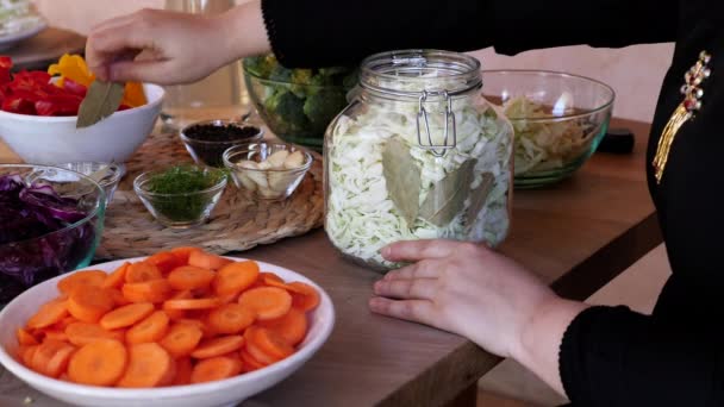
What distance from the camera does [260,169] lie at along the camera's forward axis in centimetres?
123

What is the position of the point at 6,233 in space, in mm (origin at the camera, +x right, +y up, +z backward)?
(-350, -30, -971)

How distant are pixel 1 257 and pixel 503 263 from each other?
480 mm

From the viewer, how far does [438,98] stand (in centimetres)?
101

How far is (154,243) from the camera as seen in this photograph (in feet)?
3.70

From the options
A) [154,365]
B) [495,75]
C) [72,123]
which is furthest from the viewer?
[495,75]

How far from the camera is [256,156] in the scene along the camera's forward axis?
1.31 meters

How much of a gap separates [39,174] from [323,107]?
423 mm

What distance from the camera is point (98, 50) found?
1202 millimetres

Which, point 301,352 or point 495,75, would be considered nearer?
point 301,352

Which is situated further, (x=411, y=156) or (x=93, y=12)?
(x=93, y=12)

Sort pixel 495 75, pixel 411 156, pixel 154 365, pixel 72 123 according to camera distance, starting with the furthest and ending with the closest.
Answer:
pixel 495 75
pixel 72 123
pixel 411 156
pixel 154 365

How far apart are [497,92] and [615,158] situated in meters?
0.20

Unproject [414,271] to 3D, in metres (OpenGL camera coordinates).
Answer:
(0.05, -0.07, -1.00)

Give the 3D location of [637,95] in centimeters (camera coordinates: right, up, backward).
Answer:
(60, 23, -214)

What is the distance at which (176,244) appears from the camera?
1.12 metres

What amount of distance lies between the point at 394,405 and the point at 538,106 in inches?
25.4

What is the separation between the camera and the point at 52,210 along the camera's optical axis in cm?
101

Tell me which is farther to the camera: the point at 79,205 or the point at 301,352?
the point at 79,205

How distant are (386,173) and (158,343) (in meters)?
0.33

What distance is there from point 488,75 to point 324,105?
0.90 ft

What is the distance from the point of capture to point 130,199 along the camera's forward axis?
1263 millimetres

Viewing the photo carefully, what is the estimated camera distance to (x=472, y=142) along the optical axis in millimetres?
1016
